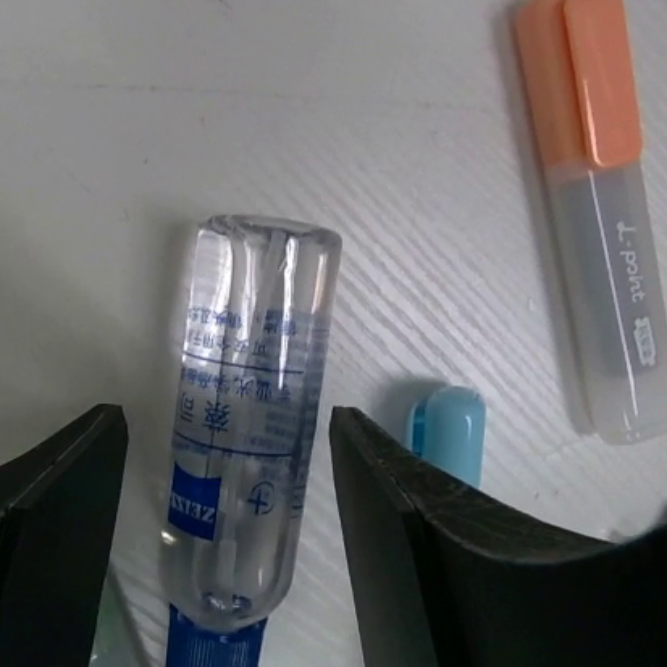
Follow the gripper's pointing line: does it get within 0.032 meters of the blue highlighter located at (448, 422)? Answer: no
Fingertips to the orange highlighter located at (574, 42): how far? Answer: around 0.121 meters
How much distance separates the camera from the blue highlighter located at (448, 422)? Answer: around 0.151 meters
